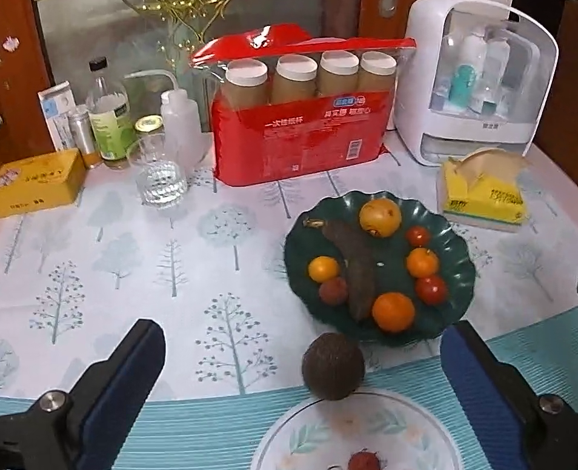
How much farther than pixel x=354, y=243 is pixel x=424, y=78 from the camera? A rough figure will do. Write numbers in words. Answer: Seven centimetres
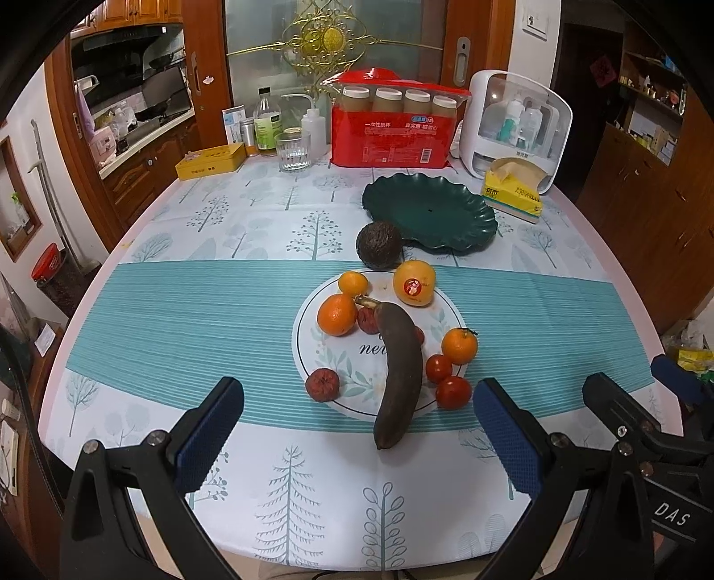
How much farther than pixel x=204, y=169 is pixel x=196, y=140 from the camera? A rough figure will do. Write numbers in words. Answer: Ninety-eight centimetres
